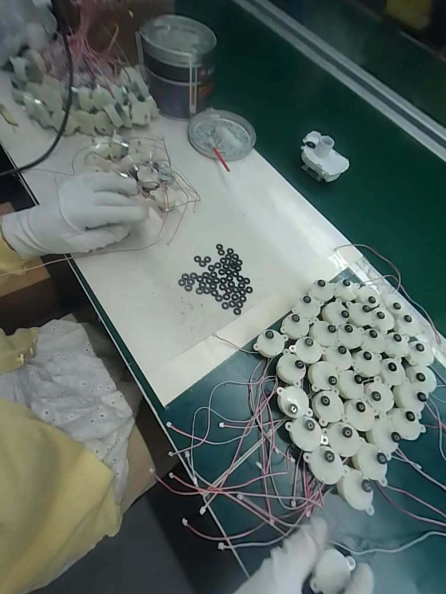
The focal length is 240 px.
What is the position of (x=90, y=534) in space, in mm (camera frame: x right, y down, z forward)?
(-188, 339, 338)

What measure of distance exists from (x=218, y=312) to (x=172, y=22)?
1.789 ft

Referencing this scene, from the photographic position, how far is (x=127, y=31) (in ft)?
1.352

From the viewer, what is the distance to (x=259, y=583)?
0.195 meters

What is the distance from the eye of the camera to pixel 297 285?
0.352 meters

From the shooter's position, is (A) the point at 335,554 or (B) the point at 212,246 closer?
(A) the point at 335,554

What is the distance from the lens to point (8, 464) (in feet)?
0.645

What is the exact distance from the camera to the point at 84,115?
1.295 ft

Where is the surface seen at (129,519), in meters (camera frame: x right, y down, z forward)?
(-0.283, 0.678, 0.722)

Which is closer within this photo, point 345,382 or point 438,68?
point 345,382

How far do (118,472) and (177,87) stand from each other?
25.10 inches

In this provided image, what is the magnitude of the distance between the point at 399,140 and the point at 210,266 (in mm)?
624

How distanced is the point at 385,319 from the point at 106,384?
441 mm

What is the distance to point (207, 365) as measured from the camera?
0.964 feet

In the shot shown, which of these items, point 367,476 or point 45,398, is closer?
point 367,476

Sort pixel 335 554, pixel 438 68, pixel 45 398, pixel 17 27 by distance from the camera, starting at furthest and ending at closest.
pixel 438 68
pixel 17 27
pixel 45 398
pixel 335 554

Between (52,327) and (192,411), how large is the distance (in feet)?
1.131

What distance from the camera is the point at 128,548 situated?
0.664 m

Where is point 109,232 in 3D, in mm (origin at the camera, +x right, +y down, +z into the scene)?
(-148, -85, 312)

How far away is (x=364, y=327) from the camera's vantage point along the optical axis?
32.0cm

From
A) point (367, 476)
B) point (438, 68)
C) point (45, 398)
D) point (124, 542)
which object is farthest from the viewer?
point (438, 68)

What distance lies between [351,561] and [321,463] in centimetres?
7.7

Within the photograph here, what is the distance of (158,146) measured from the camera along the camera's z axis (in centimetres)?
38.4
